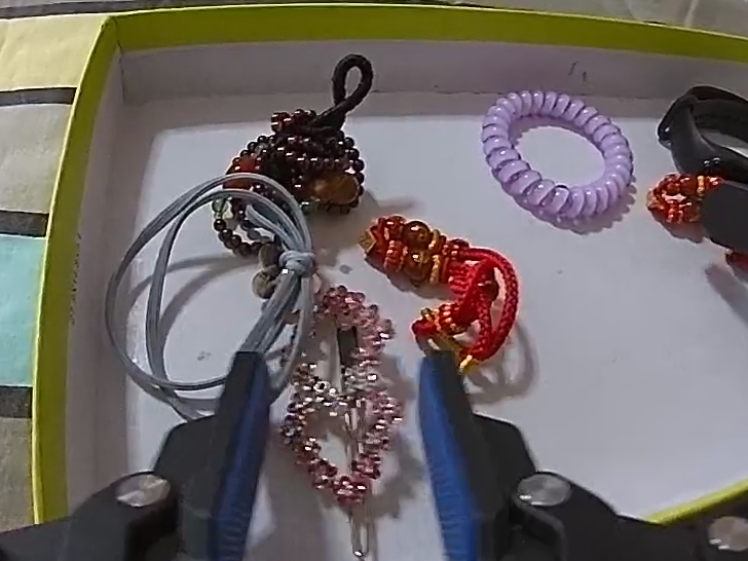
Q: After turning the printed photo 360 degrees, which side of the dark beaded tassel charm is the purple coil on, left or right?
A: right
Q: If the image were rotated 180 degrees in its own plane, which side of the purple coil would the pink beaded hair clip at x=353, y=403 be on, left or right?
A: right
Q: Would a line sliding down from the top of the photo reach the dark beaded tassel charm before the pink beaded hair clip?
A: yes
